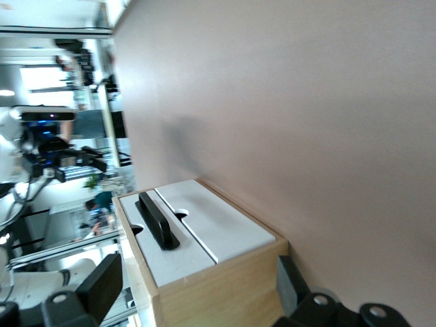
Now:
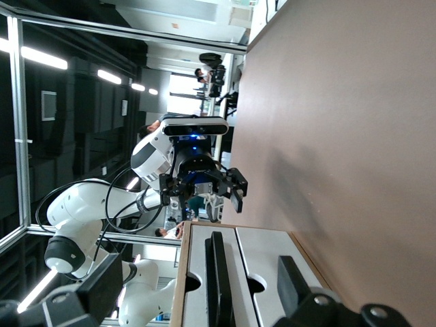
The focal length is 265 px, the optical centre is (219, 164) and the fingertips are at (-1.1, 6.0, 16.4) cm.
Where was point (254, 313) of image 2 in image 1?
[184, 227]
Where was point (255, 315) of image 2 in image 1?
[185, 228]
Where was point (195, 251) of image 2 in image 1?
[130, 212]
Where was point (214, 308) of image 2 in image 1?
[158, 233]
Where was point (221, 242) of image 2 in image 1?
[148, 197]
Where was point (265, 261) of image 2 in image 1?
[183, 199]
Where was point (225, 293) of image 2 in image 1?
[163, 219]
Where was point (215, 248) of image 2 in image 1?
[146, 201]
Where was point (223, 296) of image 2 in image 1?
[162, 221]
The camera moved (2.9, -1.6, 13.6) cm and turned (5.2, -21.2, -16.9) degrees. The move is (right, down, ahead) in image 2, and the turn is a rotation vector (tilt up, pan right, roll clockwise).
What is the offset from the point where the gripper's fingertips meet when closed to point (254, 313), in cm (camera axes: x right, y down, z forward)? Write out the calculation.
In image 1: (184, 227)
Lens distortion: small
With the camera's turn undone = (184, 227) rotated by (-5.2, 21.2, 16.9) degrees = (261, 255)
Parallax in y = 255 − 313 = -58 px
Pixels from centre = 255 − 164 = 91 px
Depth = (focal length × move down − pixels from centre × move ahead) ÷ parallax = (265 × (-1.6) − 91 × 13.6) ÷ (-58) = (-424 − 1237.6) ÷ (-58) = -1661.6 ÷ (-58) = 28.6 cm
Right of the camera = (x − centre x) × depth ÷ focal length = (254 − 219) × 28.6 ÷ 265 = 3.8 cm
Down from the camera = (y − centre y) × depth ÷ focal length = (313 − 164) × 28.6 ÷ 265 = 16.1 cm
From the fingertips = (right, down, depth) − fingertips = (3.8, 16.1, 28.6) − (-1.1, 6.0, 16.4) = (4.9, 10.1, 12.2) cm
Is that point where the fingertips would close? no
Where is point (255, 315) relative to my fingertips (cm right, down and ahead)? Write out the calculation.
In image 1: (185, 228)
Lens distortion: small
With the camera's turn undone = (185, 228) rotated by (-5.2, 21.2, 16.9) degrees = (262, 256)
Parallax in y = 256 − 315 = -59 px
Pixels from centre = 256 − 164 = 92 px
Depth = (focal length × move down − pixels from centre × move ahead) ÷ parallax = (265 × (-1.6) − 92 × 13.6) ÷ (-59) = (-424 − 1251.2) ÷ (-59) = -1675.2 ÷ (-59) = 28.4 cm
Right of the camera ≈ 3.8 cm
Down from the camera ≈ 16.4 cm
From the fingertips = (right, down, depth) − fingertips = (3.8, 16.4, 28.4) − (-1.1, 6.0, 16.4) = (4.9, 10.4, 12.0) cm
Is that point where the fingertips would close? no
